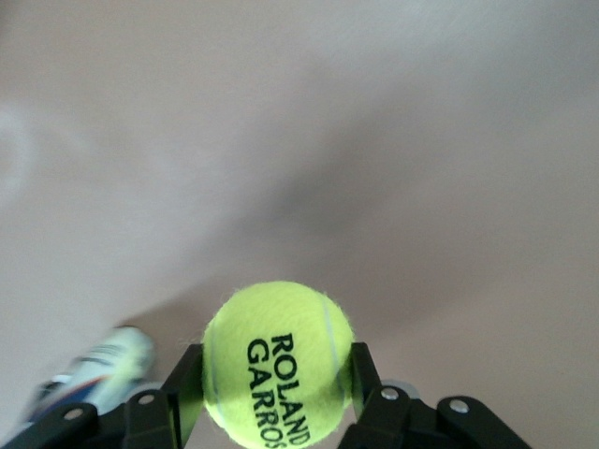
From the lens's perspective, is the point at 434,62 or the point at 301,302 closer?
the point at 301,302

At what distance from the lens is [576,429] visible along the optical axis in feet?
1.489

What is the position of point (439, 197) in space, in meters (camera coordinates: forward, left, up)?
(0.361, -0.137, 0.028)

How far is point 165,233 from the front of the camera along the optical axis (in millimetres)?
450

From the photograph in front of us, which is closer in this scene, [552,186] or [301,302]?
[301,302]

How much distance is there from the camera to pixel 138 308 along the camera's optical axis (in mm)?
516

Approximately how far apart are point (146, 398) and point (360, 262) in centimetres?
32.2

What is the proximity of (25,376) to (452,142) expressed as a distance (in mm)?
802

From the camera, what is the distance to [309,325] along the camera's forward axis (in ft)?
0.452

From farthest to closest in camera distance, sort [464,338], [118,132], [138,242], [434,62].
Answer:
[138,242], [464,338], [118,132], [434,62]

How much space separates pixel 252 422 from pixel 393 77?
29.7 centimetres

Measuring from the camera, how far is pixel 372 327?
450 millimetres

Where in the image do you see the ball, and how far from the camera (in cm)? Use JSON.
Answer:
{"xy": [278, 363], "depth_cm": 13.0}

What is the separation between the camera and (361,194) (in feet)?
1.232

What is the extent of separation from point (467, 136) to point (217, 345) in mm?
294

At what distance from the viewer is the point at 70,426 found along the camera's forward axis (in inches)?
3.84

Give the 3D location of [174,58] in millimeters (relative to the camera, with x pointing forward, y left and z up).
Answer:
(353, 125, 165)

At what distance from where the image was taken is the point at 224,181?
40.2 centimetres
